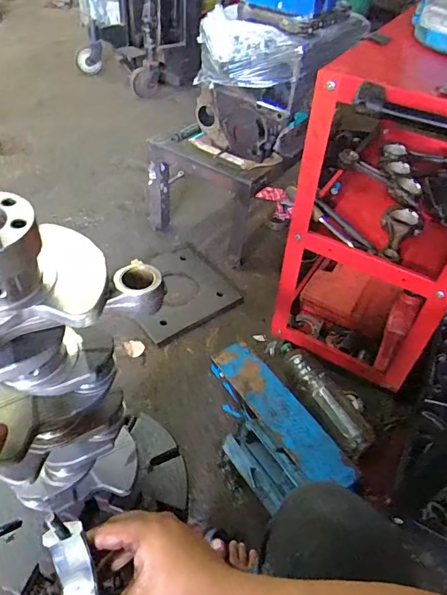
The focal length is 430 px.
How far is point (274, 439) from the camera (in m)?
0.946
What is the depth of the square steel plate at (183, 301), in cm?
131.3
